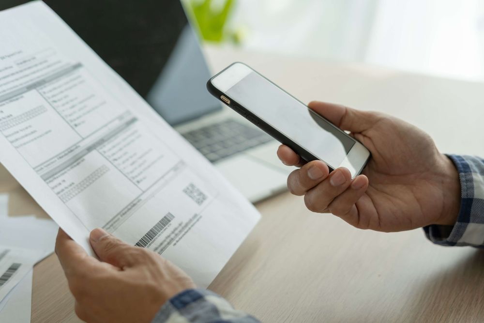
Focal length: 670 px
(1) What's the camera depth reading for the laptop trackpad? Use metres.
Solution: 0.605
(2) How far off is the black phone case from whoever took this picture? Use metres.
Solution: 0.515
